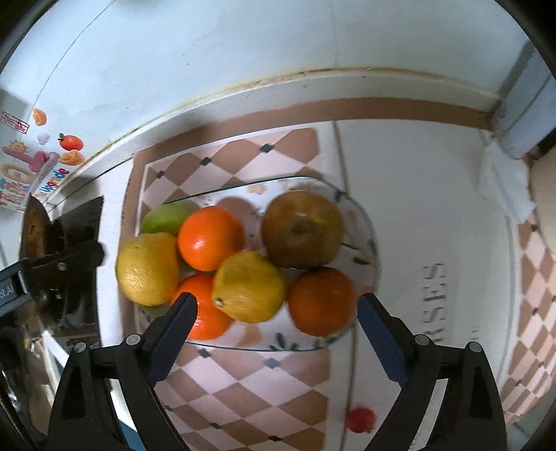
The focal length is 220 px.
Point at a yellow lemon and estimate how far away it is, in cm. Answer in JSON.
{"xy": [247, 287], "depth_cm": 14.0}
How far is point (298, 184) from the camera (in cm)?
19.3
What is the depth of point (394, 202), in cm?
19.2
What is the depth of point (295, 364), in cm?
19.0
